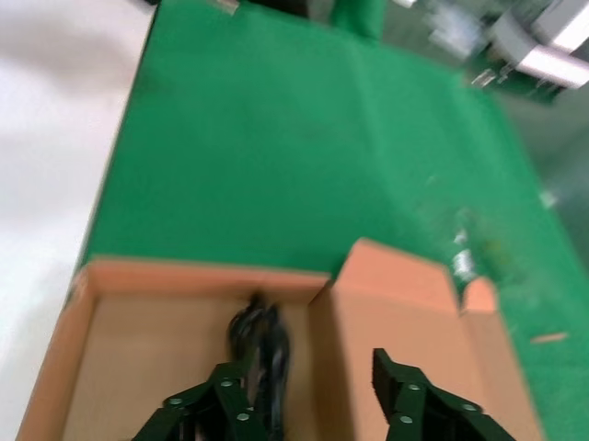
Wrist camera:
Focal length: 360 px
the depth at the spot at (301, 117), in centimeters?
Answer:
46 cm.
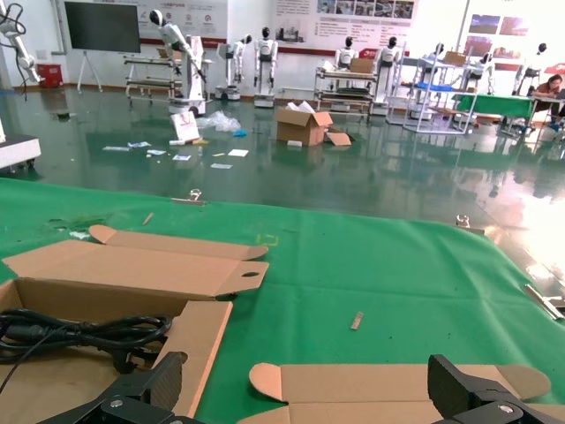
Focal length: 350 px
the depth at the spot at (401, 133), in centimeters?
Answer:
467 cm.
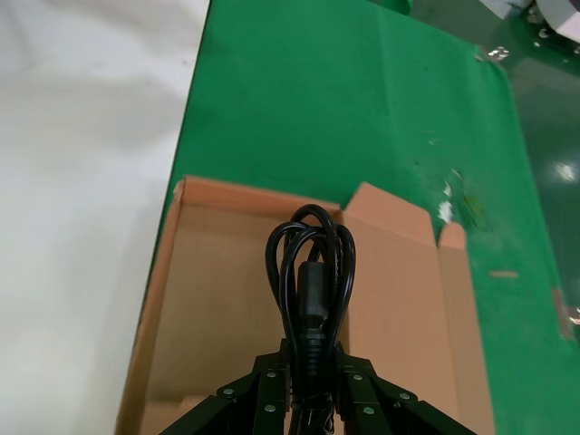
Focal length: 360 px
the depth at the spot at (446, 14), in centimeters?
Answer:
215 cm.
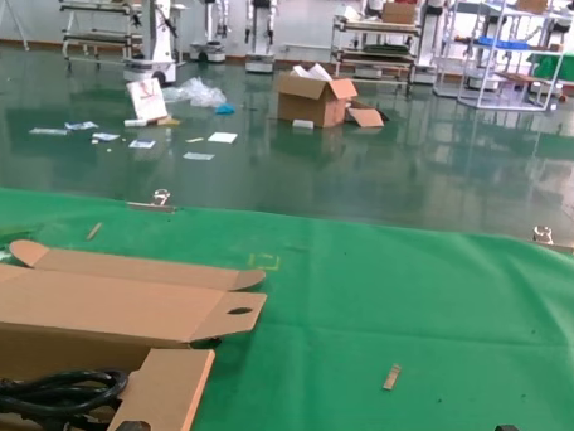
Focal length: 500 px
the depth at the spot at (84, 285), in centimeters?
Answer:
51 cm.
